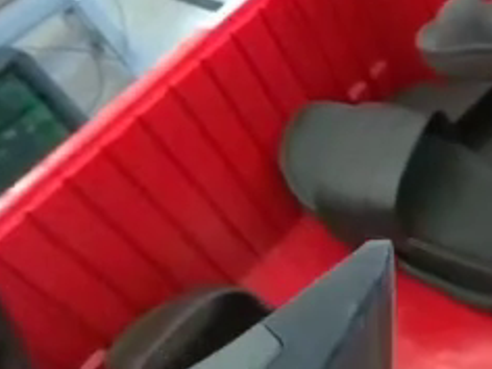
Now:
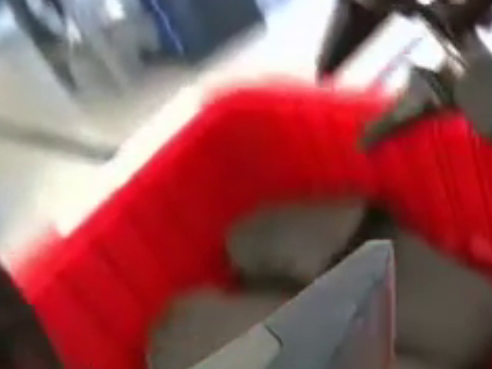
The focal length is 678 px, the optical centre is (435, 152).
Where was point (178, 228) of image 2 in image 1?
[308, 37]
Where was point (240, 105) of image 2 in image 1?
out of view
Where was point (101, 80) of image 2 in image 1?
out of view
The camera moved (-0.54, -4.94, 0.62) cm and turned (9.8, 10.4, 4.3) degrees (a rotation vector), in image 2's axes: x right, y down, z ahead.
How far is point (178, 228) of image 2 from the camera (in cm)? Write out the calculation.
In image 1: (308, 37)
Lens distortion: small
With the camera's turn undone = (308, 37) rotated by (-9.8, -10.4, -4.3) degrees = (173, 166)
Parallax in y = 166 - 228 = -62 px
Pixels from centre = 166 - 152 = 14 px
Depth = (focal length · move down - pixels from centre · move ahead) / parallax = (678 · (-4.94) - 14 · 0.62) / (-62) = (-3349.32 - 8.68) / (-62) = -3358 / (-62) = 54.2 cm
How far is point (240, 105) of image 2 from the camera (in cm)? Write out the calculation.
In image 1: out of view, so can't triangulate
Estimated depth ≈ 56.7 cm
